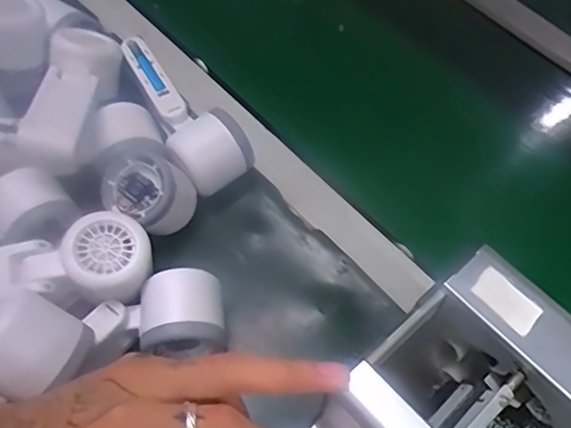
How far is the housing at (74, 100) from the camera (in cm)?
45.0
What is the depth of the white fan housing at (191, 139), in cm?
49.1
